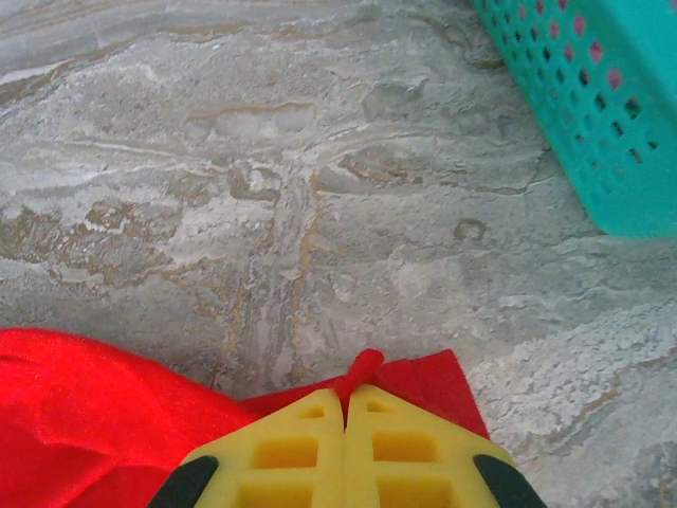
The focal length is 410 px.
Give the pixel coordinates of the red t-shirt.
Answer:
(360, 373)

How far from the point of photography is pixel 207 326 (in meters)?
0.186

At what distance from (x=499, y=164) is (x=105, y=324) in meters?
0.199

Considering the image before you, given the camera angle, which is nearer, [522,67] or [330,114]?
[522,67]

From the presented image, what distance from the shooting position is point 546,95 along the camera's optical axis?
0.171 metres

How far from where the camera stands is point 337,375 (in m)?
0.176

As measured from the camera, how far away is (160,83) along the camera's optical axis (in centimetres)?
22.4

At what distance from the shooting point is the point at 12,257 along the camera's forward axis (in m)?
0.203

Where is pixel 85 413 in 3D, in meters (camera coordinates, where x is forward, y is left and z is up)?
(0.166, 0.104, -0.065)

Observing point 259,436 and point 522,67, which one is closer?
point 259,436

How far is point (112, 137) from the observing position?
0.712ft

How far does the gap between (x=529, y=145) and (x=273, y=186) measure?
0.124 metres

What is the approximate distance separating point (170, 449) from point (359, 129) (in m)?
0.164

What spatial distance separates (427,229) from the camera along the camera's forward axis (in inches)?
7.46

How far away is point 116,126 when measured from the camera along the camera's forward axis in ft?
0.717

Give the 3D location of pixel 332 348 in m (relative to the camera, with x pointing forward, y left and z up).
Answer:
(0.179, 0.003, -0.041)

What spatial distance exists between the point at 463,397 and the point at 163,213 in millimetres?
162

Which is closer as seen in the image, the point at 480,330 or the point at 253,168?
the point at 480,330
